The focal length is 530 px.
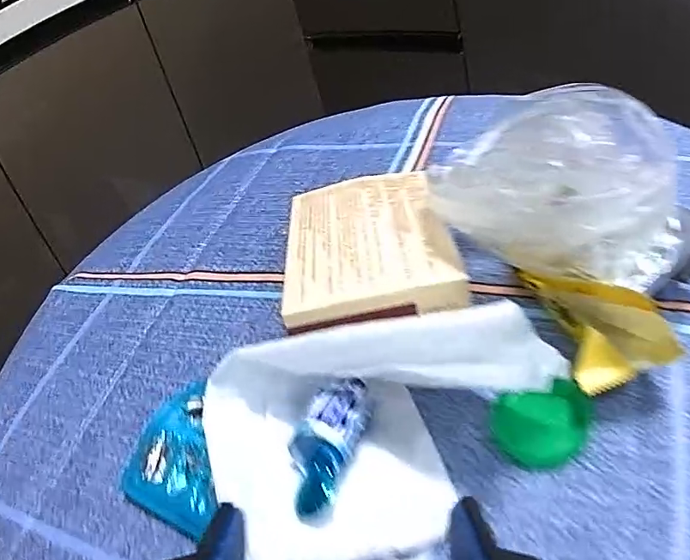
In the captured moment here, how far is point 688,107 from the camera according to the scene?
0.61 metres

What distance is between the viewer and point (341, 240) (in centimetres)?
24.1

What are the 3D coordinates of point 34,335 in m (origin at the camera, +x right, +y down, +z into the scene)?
(-0.206, 0.029, 0.306)

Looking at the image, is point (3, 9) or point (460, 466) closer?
point (460, 466)

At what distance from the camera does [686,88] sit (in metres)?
0.59

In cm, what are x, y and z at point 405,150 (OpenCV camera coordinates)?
(4.3, -9.5, 37.6)

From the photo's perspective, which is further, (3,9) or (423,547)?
(3,9)

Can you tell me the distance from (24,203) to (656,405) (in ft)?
2.65

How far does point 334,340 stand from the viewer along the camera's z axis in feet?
0.58

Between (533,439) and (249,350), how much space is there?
107 millimetres

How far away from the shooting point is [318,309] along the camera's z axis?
20.8cm

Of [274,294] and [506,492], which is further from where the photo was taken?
[274,294]

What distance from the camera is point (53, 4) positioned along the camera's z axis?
61.1 cm

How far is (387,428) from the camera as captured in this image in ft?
0.62

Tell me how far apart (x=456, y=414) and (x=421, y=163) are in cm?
20.8

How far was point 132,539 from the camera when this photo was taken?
0.587ft

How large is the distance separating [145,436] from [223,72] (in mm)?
837

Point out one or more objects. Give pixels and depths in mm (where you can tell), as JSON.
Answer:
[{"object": "clear bag", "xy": [564, 177]}, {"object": "green cap", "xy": [538, 421], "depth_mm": 181}, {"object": "yellow wrapper", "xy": [607, 314], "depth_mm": 176}, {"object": "box", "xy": [366, 245], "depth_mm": 232}, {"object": "small blue tube", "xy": [332, 430], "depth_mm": 169}, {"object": "blister pack", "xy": [169, 470], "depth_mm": 189}]
